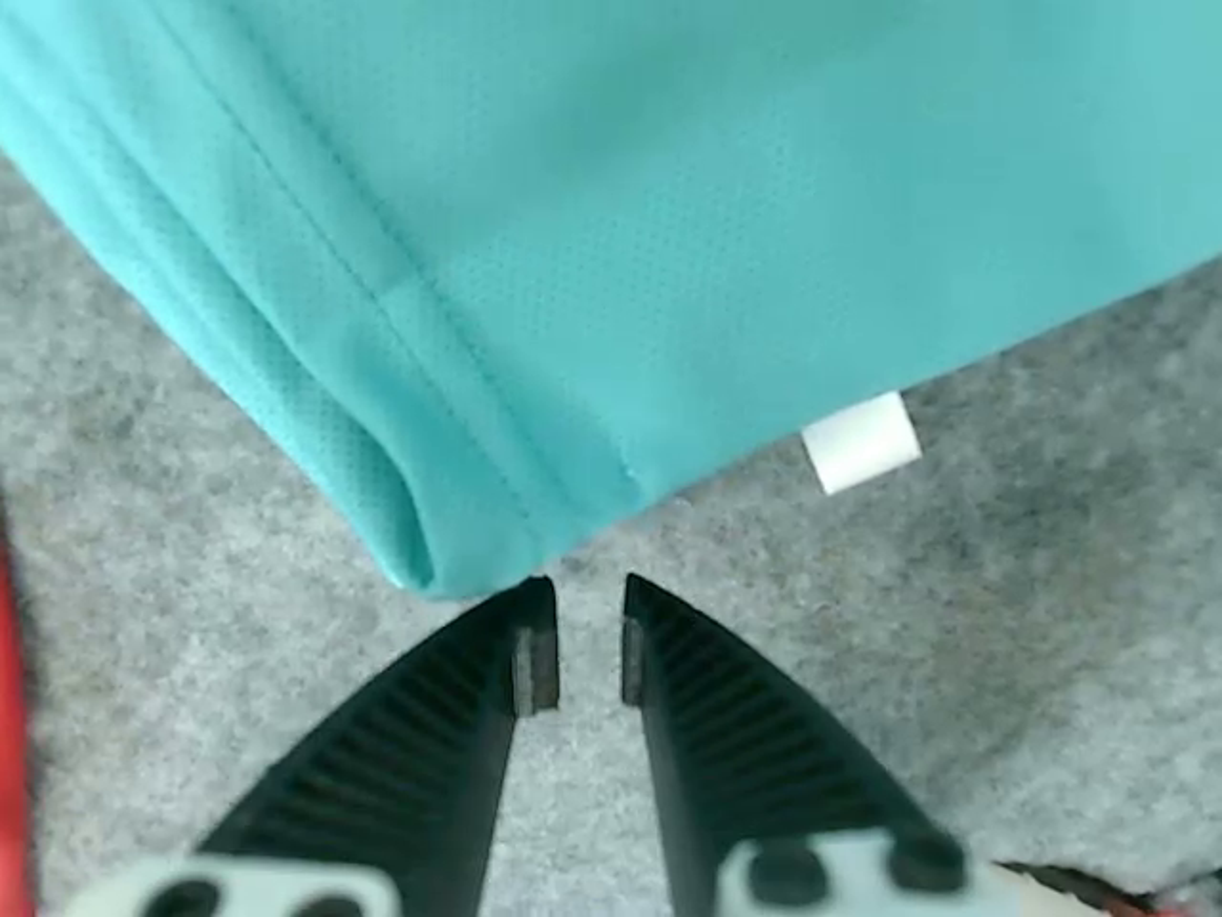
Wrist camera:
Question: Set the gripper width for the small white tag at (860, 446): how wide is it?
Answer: About 0.015 m, judging by the image.

